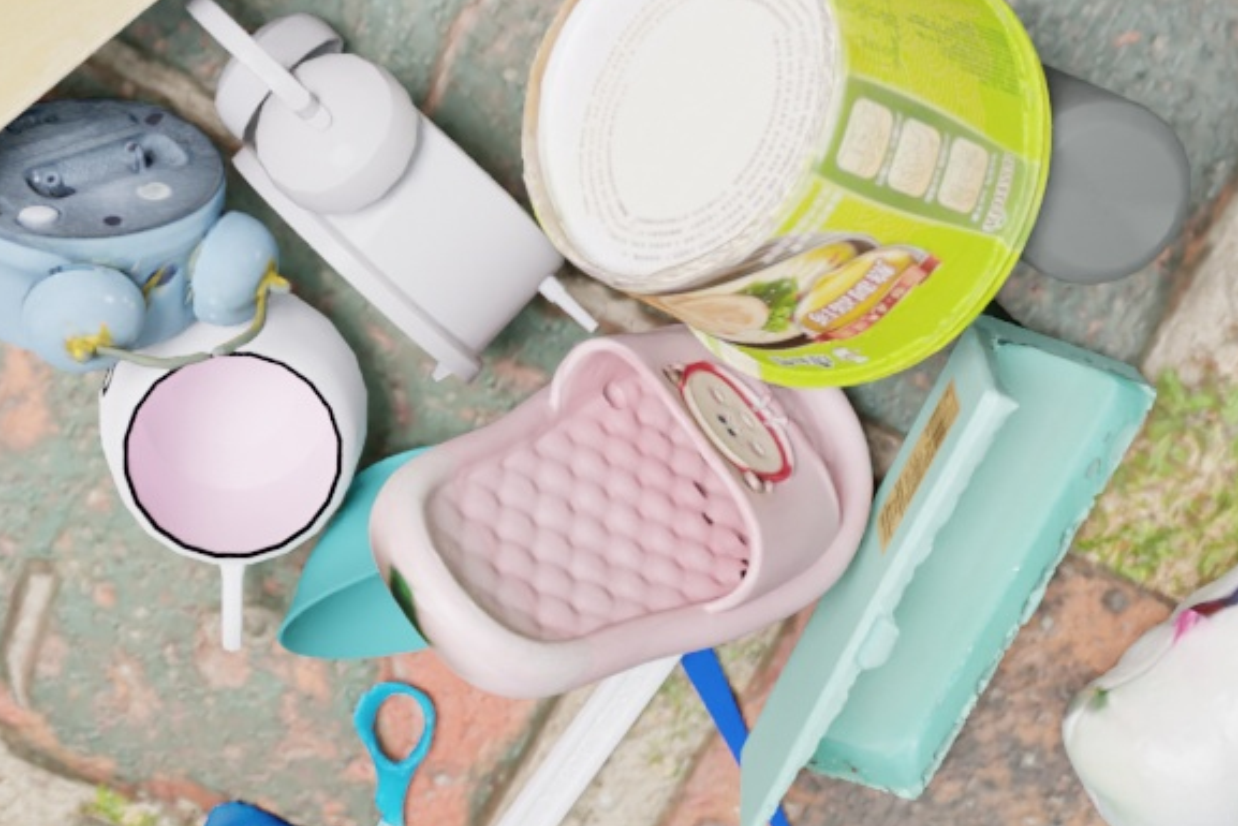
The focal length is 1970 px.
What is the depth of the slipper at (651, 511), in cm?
61.7
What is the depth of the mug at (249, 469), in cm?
66.7
